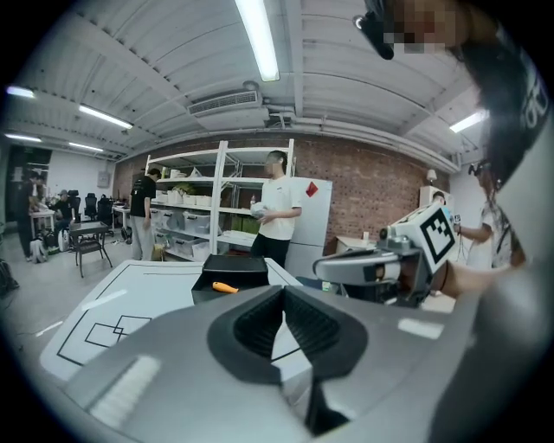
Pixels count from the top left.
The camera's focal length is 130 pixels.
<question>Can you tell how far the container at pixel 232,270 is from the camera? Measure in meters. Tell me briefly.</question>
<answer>Roughly 0.45 m.</answer>
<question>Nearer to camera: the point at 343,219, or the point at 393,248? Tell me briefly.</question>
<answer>The point at 393,248, it seems.</answer>
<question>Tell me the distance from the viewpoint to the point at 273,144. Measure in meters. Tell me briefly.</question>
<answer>I'd estimate 2.25 m.</answer>
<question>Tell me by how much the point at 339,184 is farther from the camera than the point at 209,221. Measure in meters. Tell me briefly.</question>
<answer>0.29 m behind.</answer>
